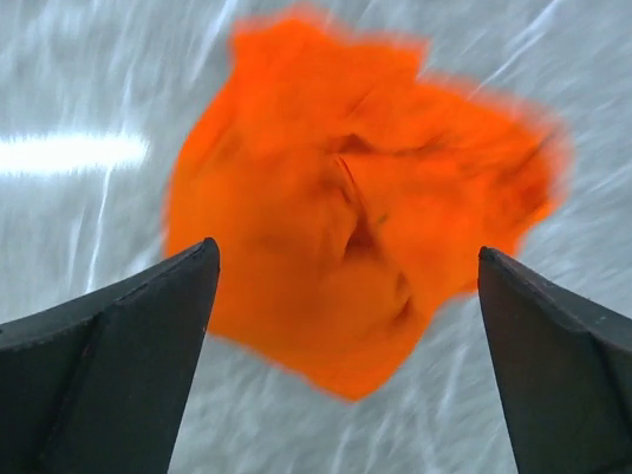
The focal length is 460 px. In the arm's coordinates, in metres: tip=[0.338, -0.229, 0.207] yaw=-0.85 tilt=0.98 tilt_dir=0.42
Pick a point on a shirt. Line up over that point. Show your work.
Shirt: at (356, 233)
Spot straight below the gripper: (251, 234)
Gap right in the picture ≈ 0.071 m
Gap up in the picture ≈ 0.002 m
Picture right, in the arm's axes = (cos(yaw), sin(yaw)) = (cos(-0.85), sin(-0.85)) = (0.660, -0.751)
Picture up, in the arm's axes = (-sin(yaw), cos(yaw)) = (0.751, 0.660)
Move = gap right · picture right + gap up · picture up = 0.071 · (0.660, -0.751) + 0.002 · (0.751, 0.660) = (0.048, -0.052) m
Goal = tip + move = (0.338, -0.229) + (0.048, -0.052) = (0.386, -0.281) m
Distance to move = √(0.048² + (-0.052)²) = 0.071 m
Lined up to begin with (within 0.02 m)? 0.071 ≥ 0.02, so no
